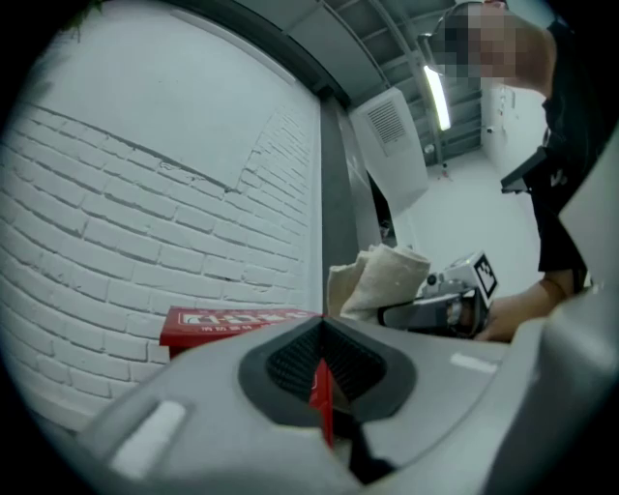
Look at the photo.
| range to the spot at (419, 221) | 2.440 m |
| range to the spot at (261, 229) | 0.531 m |
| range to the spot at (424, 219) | 2.387 m |
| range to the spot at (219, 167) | 0.436 m |
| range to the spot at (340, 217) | 0.713 m |
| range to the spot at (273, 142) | 0.684 m |
